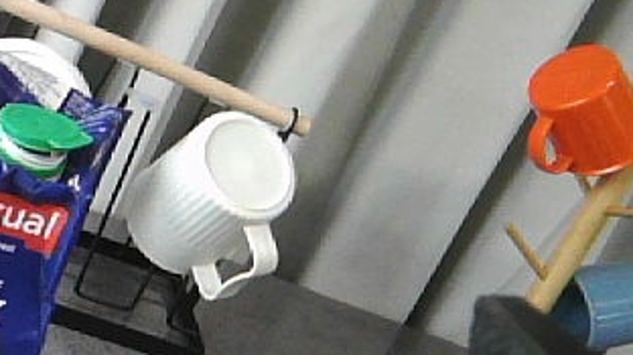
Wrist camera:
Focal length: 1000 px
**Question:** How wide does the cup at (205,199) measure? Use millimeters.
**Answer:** 113 mm.

